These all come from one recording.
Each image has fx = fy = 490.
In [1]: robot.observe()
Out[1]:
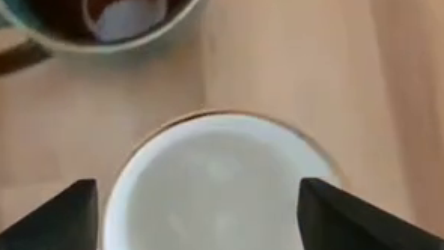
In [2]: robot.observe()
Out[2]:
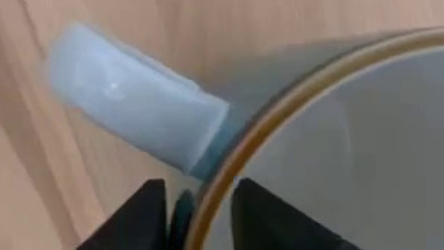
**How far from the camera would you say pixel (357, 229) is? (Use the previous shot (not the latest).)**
8.4 centimeters.

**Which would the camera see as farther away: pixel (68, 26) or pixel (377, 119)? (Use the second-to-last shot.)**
Pixel (377, 119).

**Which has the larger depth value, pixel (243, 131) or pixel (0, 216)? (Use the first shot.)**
Pixel (0, 216).

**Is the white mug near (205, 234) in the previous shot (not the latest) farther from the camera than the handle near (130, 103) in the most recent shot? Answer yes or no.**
Yes.

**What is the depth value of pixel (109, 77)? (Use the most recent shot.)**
8.9 centimeters.

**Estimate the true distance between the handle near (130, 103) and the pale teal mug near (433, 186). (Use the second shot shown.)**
8.6 centimeters.

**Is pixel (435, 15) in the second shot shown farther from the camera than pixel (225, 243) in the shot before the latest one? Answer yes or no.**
Yes.

